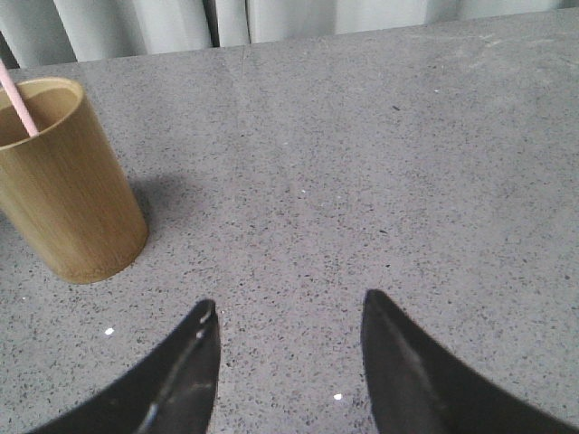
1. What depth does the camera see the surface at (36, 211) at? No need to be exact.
About 280mm.
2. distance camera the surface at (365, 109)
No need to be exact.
About 469mm.
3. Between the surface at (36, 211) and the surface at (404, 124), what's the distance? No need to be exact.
About 330mm.
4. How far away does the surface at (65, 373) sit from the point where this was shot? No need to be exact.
About 288mm.
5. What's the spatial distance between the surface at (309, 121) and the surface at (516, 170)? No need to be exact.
About 198mm.
